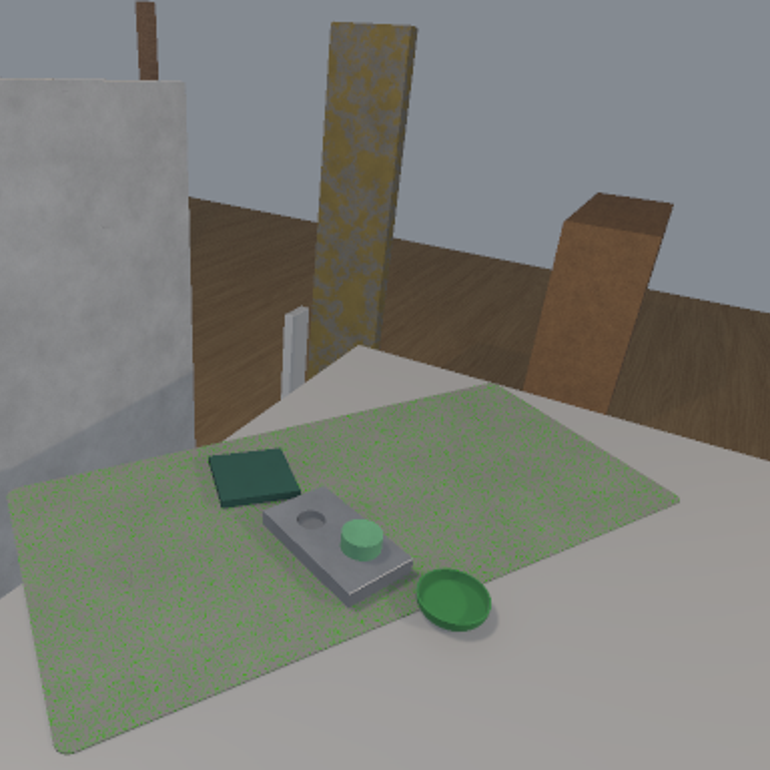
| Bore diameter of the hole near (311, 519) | 1.0 inches |
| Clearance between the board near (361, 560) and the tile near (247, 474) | 0.5 inches |
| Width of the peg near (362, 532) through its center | 1.4 inches |
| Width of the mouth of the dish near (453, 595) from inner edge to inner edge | 2.2 inches |
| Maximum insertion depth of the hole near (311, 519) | 0.3 inches |
